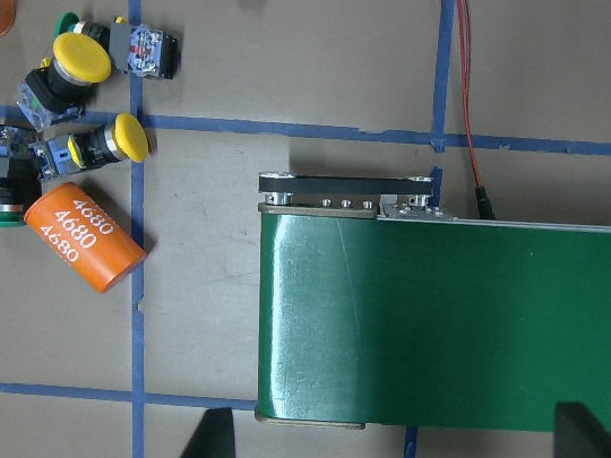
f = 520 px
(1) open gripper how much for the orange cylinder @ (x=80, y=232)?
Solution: 1.8 inches.
